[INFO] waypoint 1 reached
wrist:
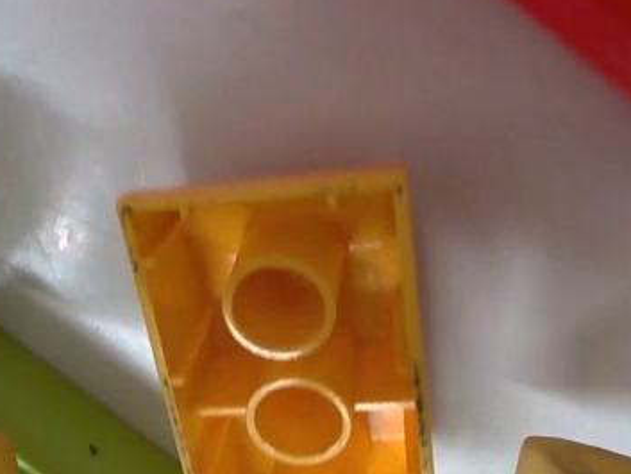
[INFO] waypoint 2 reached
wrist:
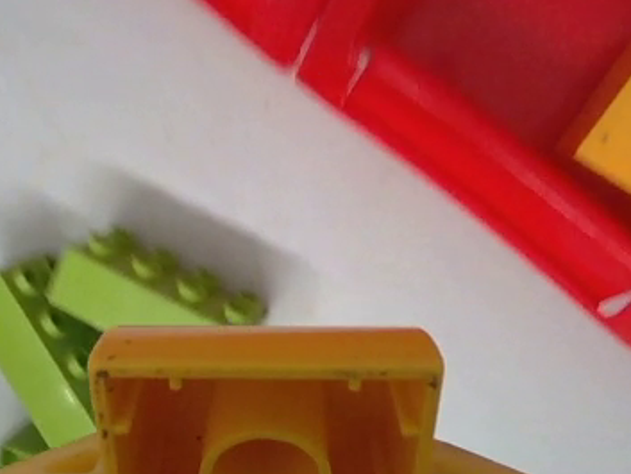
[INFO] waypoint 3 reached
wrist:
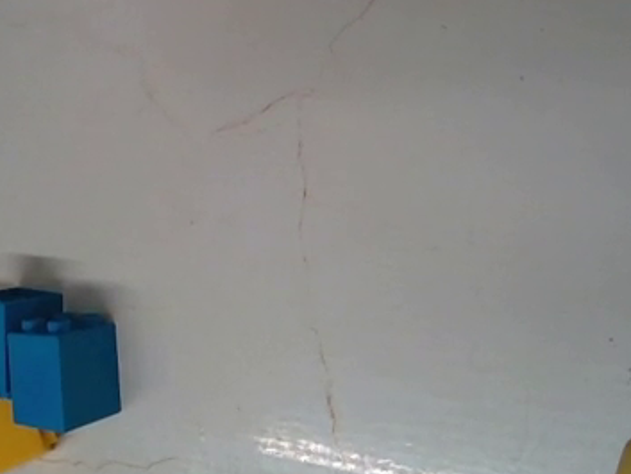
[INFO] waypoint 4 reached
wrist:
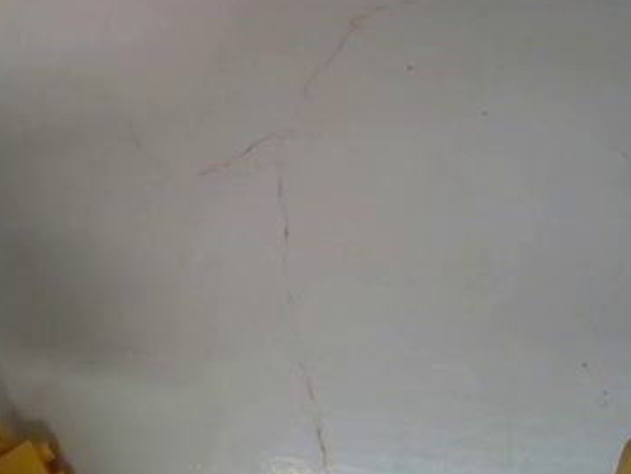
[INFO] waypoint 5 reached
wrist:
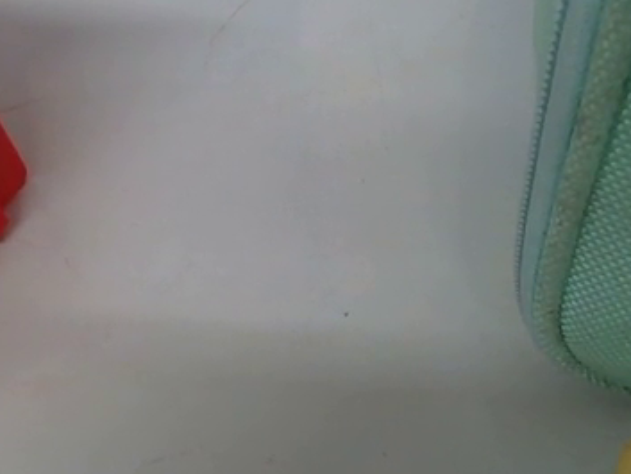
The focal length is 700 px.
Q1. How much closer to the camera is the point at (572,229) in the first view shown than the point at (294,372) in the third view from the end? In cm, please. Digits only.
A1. 15.4

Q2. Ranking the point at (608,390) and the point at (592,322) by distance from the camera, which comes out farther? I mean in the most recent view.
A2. point at (608,390)

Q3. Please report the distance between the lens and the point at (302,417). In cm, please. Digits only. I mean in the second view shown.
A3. 6.9

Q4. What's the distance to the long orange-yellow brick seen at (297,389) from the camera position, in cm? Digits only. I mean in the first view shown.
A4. 9.1

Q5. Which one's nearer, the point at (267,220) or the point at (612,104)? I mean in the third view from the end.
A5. point at (612,104)

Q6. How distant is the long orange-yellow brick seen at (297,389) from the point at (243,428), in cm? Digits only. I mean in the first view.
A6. 1.3

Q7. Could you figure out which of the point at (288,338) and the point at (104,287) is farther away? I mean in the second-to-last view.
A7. point at (104,287)

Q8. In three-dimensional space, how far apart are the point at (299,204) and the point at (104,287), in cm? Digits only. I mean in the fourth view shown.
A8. 10.5

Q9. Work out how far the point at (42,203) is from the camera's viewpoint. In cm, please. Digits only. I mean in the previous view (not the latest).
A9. 31.8

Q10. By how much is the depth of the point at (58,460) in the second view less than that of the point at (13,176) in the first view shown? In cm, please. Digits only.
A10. 2.3

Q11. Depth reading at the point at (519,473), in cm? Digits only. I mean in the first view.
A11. 9.6

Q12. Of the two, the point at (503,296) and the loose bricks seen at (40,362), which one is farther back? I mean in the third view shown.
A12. loose bricks seen at (40,362)

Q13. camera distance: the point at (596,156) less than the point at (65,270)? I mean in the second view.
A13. Yep.

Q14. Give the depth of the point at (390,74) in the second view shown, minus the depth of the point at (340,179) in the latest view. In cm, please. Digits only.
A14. -3.5

